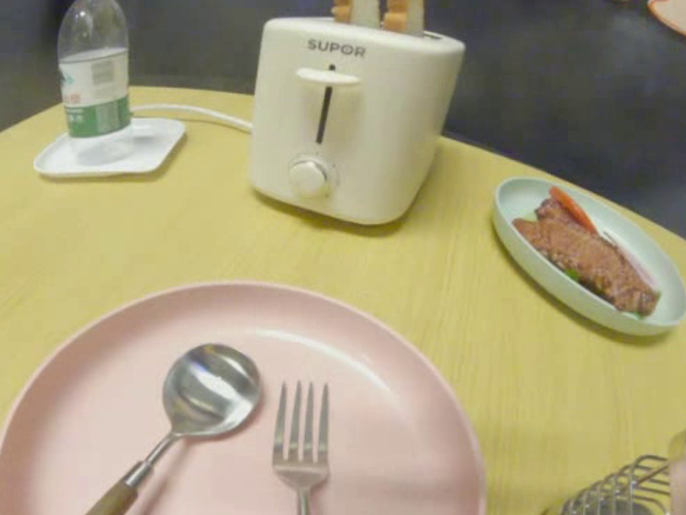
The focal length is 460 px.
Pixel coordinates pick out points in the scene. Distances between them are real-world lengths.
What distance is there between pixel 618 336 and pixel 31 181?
1.782 feet

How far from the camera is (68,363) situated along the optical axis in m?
0.180

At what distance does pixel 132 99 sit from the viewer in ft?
1.862

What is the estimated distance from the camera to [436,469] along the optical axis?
7.24 inches

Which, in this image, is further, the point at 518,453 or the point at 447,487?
the point at 518,453

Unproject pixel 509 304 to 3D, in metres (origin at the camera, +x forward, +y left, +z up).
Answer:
(0.314, -0.121, -0.033)

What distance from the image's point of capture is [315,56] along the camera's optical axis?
269 mm

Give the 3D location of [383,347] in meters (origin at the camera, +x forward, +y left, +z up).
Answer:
(0.231, -0.021, -0.053)

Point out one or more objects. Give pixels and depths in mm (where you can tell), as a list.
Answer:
- fork (301, 451): 185 mm
- water bottle (95, 61)
- spoon (134, 486): 140 mm
- cream toaster (349, 124): 291 mm
- pink plate (106, 409): 186 mm

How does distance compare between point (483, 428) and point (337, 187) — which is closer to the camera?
point (483, 428)

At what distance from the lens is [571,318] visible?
1.032ft

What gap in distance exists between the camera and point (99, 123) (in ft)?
1.187

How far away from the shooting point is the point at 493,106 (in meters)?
0.606

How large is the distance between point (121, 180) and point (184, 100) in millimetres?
250

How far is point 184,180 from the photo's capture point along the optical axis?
0.383m

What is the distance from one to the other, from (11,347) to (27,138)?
38.7 centimetres

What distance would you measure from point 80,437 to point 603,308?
1.095 feet
